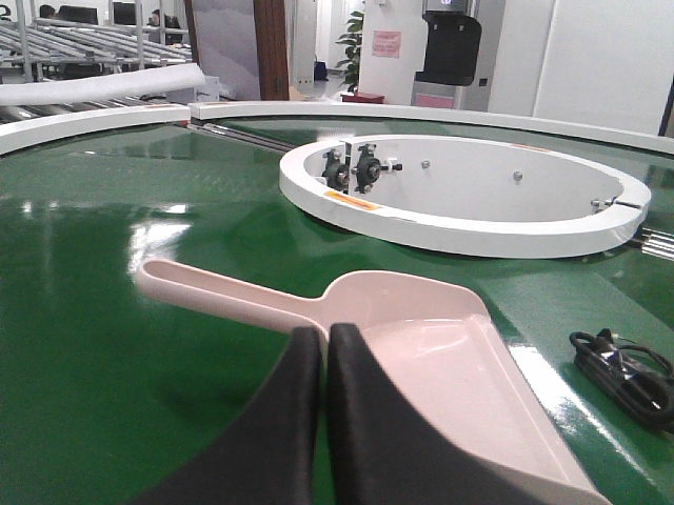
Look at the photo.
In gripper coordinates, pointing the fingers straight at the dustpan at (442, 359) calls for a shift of 10.1 cm right and 18.1 cm down.
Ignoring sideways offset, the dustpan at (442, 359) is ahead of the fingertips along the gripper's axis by 24.9 cm.
